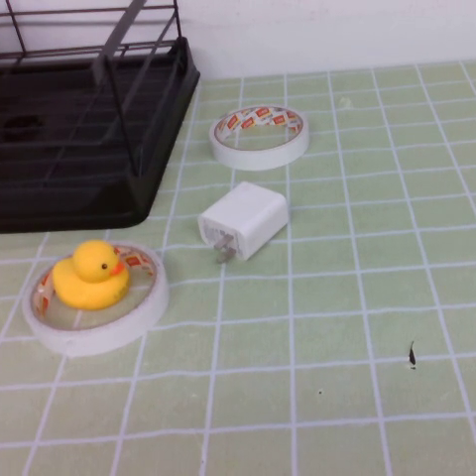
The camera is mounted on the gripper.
width of the yellow rubber duck? 0.043 metres.
Depth reading at the yellow rubber duck? 0.368 metres.
For this image, determine the depth of the white plug-in charger. 0.403 metres.
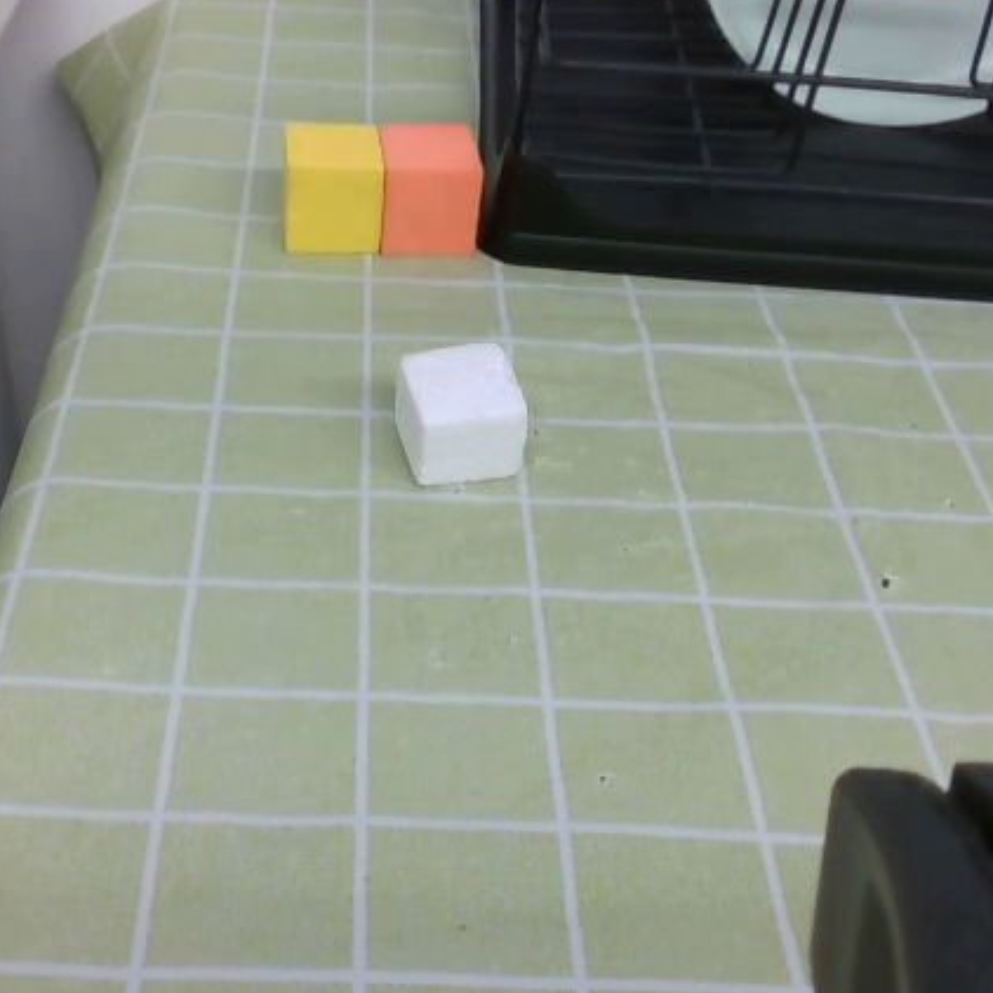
width of the small white cube? 0.042 metres.
Depth reading at the small white cube? 0.436 metres.
For this image, determine the depth of the orange block at (x=431, y=187). 0.535 metres.
